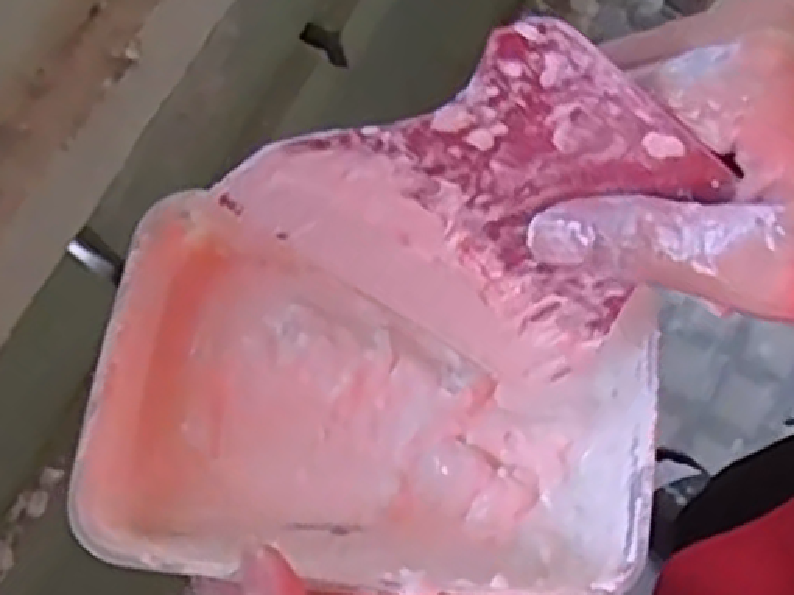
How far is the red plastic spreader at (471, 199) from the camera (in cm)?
27.9
